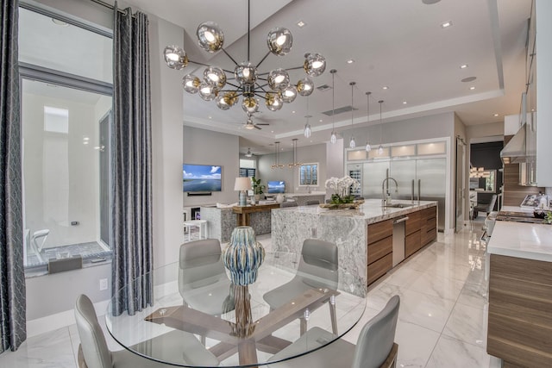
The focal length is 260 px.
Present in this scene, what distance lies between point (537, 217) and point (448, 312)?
65.7 inches

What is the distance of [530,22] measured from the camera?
8.27 feet

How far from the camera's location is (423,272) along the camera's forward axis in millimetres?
3752

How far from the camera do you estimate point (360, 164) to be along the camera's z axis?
796 centimetres

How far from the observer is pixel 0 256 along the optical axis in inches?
77.1

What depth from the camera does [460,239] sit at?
5.96 meters

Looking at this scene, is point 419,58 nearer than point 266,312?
No

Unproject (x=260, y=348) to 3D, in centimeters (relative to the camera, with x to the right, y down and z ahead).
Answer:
(-8, 84, 131)

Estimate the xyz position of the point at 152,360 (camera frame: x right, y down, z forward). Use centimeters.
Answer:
(-60, 86, 125)

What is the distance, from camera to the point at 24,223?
241cm

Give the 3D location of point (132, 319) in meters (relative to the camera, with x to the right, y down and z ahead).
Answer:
(-0.89, 0.84, 1.60)

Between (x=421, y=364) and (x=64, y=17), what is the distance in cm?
420

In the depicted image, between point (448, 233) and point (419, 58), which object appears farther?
point (448, 233)

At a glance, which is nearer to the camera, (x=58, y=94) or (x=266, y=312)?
(x=266, y=312)

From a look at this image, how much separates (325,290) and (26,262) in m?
2.64

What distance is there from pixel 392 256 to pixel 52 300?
3.92 meters

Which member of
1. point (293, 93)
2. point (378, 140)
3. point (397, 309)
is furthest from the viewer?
point (378, 140)

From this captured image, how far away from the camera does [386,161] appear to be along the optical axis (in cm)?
742

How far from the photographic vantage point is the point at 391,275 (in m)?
3.64

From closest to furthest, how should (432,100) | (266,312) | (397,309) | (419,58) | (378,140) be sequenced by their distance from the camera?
(397,309), (266,312), (419,58), (432,100), (378,140)

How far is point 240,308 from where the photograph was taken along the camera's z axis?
1.54 m

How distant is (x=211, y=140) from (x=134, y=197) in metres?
6.27

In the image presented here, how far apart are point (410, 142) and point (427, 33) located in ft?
13.4
